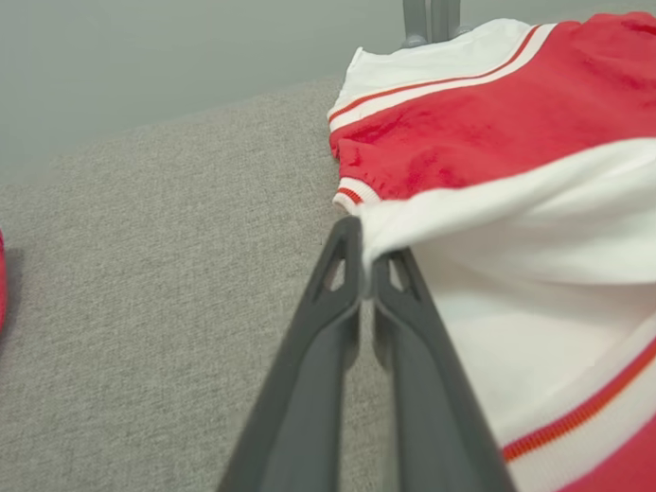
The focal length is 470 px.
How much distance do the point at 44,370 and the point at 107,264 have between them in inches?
2.06

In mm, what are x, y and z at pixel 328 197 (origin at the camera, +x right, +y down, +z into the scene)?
(0, -24, 218)

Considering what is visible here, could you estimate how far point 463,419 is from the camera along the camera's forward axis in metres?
0.06

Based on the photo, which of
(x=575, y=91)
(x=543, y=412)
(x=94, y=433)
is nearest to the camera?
(x=543, y=412)

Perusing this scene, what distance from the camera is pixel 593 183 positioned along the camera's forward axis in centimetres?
9.7

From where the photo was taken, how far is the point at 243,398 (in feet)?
0.53

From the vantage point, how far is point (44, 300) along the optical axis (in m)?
0.21

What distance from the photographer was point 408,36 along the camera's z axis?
2.009ft

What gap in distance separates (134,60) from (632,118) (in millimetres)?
557

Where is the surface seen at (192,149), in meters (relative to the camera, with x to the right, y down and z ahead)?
(-0.082, -0.059, 0.281)

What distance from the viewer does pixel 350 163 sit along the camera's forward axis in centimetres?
21.1

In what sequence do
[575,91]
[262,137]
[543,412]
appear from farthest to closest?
[262,137] > [575,91] > [543,412]

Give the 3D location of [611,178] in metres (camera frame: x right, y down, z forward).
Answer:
(0.062, -0.015, 0.096)

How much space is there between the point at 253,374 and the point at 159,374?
0.04m

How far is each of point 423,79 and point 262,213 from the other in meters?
0.13

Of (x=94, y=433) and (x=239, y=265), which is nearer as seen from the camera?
(x=94, y=433)

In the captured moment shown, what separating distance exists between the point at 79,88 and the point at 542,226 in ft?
2.07

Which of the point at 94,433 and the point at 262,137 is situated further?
the point at 262,137

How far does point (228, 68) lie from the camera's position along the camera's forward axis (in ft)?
1.96

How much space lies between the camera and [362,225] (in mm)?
98

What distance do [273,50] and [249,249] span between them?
0.47 metres

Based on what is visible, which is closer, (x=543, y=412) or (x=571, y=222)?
(x=571, y=222)

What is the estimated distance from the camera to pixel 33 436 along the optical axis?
17.1cm
